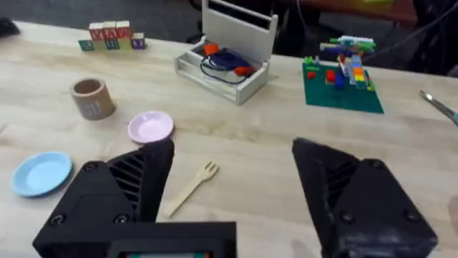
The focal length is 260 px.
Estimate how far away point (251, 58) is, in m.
0.579
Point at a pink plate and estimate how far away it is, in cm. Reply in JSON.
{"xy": [150, 128], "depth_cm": 47.2}
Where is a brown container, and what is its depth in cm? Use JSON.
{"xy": [89, 89], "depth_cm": 48.9}
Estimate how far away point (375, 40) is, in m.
2.472
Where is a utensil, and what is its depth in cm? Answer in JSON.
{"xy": [436, 103], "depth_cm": 55.9}
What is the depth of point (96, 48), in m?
0.650
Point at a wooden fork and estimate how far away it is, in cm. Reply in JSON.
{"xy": [205, 173], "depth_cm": 41.2}
